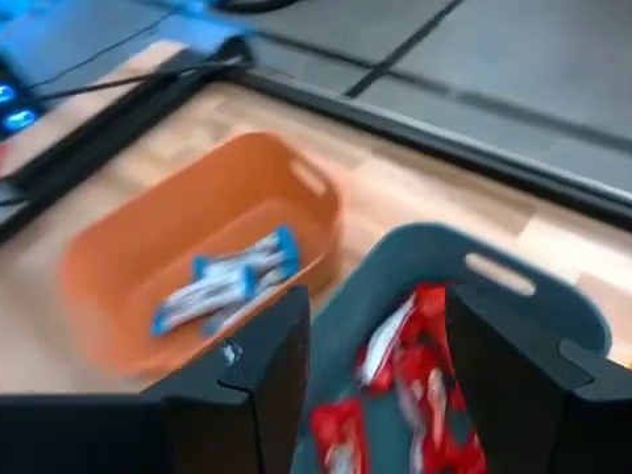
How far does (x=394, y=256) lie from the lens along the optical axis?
293 millimetres

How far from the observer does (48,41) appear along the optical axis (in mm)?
2884

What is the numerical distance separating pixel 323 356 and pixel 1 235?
1.324 feet

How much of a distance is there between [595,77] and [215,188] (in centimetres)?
190.3

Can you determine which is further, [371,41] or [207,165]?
[371,41]

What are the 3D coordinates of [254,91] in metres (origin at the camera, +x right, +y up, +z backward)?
(-0.078, 0.189, -0.560)

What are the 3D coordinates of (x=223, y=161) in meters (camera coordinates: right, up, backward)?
(-0.081, 0.067, -0.385)

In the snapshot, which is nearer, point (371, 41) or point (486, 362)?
point (486, 362)

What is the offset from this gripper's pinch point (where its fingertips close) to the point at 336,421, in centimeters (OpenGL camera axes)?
(-0.5, -10.3, -17.0)

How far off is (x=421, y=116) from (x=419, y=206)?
4.835 ft

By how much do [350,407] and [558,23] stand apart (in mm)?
2307

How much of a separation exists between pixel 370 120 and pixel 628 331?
0.31 meters

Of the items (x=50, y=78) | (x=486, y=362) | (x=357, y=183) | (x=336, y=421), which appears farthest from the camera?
(x=50, y=78)

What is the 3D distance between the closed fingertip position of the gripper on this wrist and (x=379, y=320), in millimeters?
213

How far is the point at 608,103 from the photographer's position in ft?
5.17

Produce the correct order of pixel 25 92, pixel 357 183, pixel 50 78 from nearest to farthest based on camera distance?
pixel 357 183
pixel 25 92
pixel 50 78

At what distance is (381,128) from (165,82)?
322 millimetres

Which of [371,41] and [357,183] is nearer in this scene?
[357,183]

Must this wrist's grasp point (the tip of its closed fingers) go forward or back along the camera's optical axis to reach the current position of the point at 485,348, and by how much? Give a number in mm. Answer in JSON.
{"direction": "back", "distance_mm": 26}

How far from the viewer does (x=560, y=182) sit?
0.36 meters

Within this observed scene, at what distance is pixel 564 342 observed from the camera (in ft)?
0.23

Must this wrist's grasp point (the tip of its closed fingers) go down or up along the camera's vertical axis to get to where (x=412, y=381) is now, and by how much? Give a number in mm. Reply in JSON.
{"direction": "down", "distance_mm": 78}

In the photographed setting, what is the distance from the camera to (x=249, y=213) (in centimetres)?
42.4

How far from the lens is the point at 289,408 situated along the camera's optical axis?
0.08 meters

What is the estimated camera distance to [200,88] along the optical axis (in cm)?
58.7

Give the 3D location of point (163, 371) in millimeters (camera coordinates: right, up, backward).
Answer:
(-100, -89, -291)

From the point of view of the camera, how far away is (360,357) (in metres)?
0.30
